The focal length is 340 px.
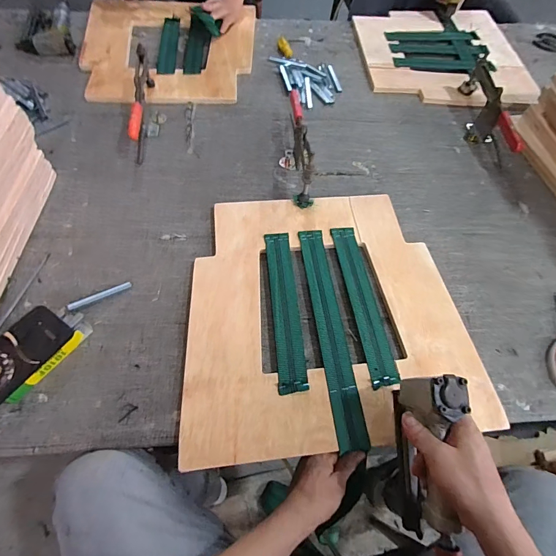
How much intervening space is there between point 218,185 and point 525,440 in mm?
1106

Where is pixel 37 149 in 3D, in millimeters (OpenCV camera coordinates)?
(-453, -241, 642)

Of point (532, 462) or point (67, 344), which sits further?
point (532, 462)

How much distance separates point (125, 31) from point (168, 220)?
2.286 ft

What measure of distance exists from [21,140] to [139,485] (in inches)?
23.34

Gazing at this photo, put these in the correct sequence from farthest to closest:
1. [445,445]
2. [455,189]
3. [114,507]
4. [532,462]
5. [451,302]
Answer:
[532,462]
[455,189]
[451,302]
[114,507]
[445,445]

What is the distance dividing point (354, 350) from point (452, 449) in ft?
0.724

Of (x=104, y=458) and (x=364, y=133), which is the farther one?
(x=364, y=133)

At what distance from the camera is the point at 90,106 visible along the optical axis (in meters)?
0.818

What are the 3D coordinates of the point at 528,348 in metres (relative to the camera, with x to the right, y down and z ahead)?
(0.432, 0.122, 0.589)

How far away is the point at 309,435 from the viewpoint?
1.624ft

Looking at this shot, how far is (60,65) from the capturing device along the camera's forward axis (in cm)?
88.8

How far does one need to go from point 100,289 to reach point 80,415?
0.210 metres

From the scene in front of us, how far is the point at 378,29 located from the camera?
104.6 cm

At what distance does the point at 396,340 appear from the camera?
58.2 centimetres

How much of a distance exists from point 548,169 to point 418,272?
0.488 meters

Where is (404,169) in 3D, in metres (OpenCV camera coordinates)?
(0.291, -0.250, 0.786)

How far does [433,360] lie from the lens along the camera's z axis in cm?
55.5

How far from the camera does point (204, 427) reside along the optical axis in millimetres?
489

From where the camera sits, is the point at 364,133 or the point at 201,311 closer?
the point at 201,311

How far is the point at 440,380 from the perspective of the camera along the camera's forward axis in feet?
1.314

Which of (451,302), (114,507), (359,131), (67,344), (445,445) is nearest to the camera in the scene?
(445,445)

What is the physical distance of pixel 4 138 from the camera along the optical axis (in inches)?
21.90
